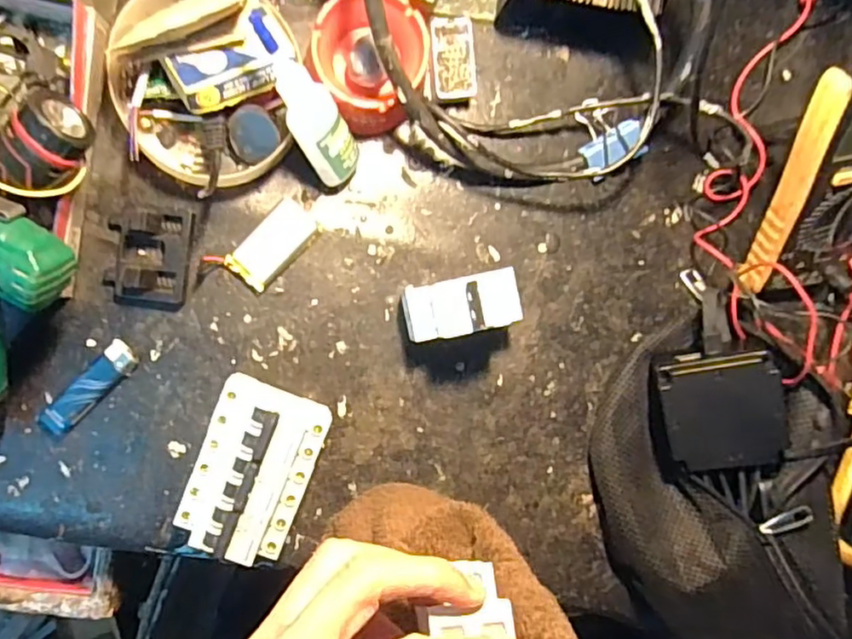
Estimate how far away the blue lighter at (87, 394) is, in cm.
45.2
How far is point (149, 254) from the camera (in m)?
0.43
